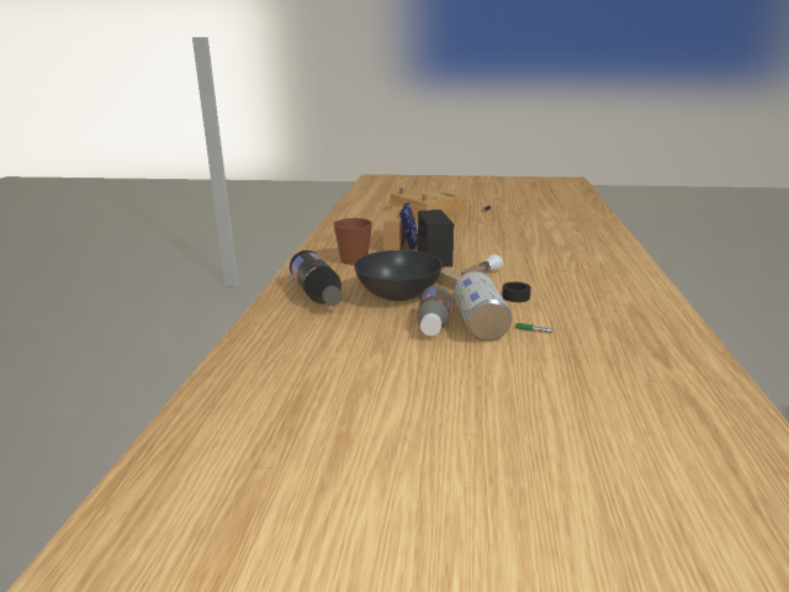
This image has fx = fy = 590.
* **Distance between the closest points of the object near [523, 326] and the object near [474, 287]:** 2 centimeters
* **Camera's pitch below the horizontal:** 23°
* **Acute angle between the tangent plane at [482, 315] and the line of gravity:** 0°
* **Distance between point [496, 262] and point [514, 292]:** 14 centimeters
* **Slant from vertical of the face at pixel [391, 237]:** 0°
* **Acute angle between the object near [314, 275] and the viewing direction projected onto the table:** 24°
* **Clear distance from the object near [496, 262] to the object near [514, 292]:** 8 centimeters
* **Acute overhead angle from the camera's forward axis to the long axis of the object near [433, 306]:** 8°
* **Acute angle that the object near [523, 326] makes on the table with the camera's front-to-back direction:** 68°
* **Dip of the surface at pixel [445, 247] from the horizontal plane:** 90°
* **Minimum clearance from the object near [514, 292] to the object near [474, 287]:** 4 centimeters
